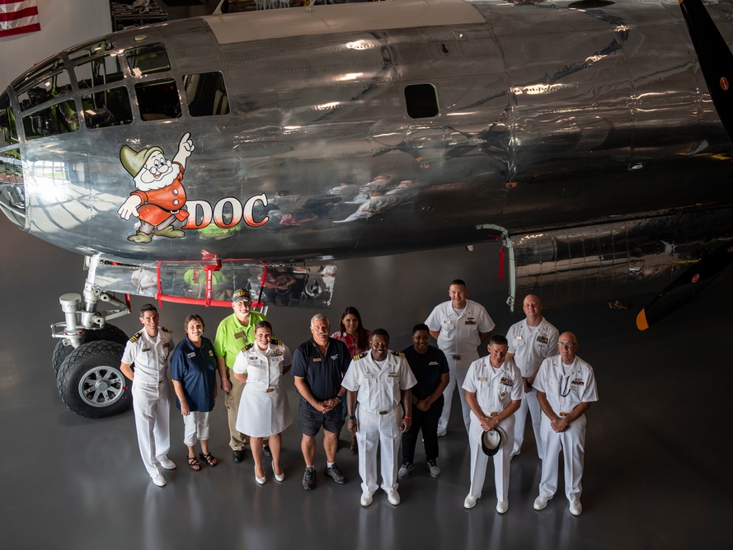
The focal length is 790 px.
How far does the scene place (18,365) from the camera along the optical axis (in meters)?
10.1

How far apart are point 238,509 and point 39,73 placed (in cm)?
497

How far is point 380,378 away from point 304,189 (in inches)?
90.8

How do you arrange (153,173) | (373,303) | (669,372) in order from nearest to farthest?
(153,173) → (669,372) → (373,303)

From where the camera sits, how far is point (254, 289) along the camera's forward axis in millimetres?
8747

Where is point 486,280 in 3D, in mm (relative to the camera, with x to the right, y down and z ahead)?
(1876, 90, 12415)

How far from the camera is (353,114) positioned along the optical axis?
326 inches

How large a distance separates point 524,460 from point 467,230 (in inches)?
106

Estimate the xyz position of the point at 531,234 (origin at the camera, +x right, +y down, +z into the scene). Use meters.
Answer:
(1.93, -0.47, 9.25)

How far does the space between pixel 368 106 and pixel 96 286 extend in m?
3.58

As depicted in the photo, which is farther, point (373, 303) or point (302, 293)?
point (373, 303)

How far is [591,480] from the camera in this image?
791 cm

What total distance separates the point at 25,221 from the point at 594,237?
639 cm

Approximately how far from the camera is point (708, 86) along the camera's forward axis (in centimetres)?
810

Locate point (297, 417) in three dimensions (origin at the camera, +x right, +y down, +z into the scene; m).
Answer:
(-0.79, 1.62, 8.93)

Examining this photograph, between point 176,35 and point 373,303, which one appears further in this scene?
point 373,303

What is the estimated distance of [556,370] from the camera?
7.20m

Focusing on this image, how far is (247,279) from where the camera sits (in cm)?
875

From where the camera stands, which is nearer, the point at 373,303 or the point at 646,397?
the point at 646,397

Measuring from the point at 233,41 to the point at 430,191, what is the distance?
2.63 metres

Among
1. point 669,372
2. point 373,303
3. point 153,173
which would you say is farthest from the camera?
point 373,303

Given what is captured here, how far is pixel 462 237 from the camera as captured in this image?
30.8 feet

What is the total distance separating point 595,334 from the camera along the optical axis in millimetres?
10700
